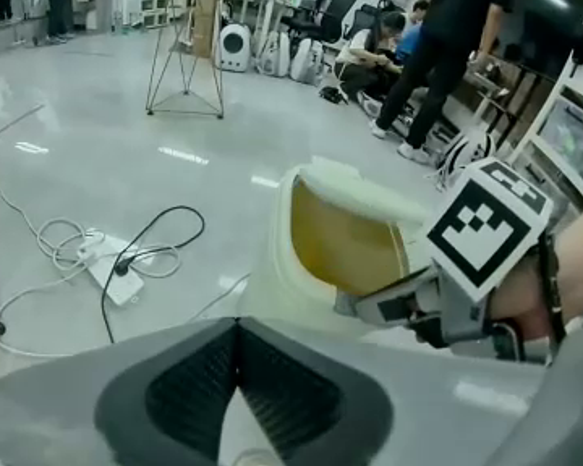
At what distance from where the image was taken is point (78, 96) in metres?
0.997

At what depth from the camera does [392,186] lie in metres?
1.359

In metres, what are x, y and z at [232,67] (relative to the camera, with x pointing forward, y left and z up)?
(1.826, 0.467, 1.481)

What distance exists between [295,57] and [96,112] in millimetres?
1848

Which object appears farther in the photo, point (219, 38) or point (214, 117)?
point (219, 38)

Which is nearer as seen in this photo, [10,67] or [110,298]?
[110,298]

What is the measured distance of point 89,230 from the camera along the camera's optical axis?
1.923 ft

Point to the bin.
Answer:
[327,245]

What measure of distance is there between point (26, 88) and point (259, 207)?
1.941 meters

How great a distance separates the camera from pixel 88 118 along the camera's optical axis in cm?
89.5

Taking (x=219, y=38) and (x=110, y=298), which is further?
(x=219, y=38)

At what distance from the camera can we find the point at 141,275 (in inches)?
22.91

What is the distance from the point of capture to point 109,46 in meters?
1.737

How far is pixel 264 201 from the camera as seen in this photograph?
941mm

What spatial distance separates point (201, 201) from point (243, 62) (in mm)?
1721

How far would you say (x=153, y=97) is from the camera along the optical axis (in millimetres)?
1209

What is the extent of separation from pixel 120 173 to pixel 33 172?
385mm

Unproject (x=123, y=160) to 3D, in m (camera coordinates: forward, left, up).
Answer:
(0.815, 0.681, 0.286)
